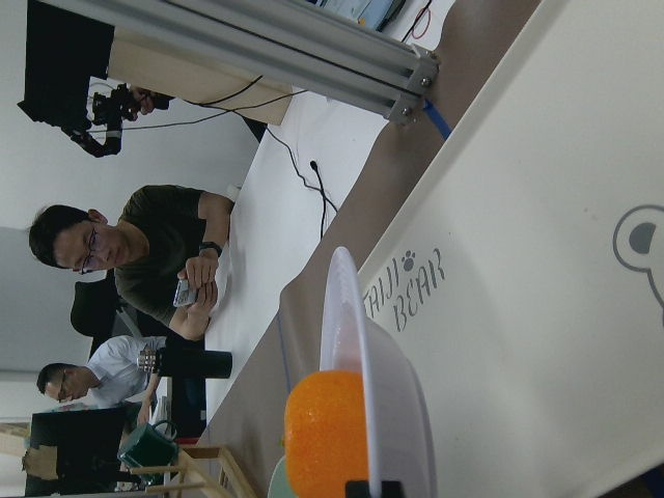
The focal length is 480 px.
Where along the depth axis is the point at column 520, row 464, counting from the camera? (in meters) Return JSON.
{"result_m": 0.303}
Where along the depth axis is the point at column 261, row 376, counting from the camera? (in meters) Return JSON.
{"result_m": 0.744}
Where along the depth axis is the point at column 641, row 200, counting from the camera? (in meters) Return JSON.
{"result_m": 0.263}
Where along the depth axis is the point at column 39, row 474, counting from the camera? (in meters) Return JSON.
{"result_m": 1.750}
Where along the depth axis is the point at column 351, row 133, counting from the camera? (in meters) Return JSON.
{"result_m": 0.827}
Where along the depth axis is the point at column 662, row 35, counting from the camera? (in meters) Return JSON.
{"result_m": 0.266}
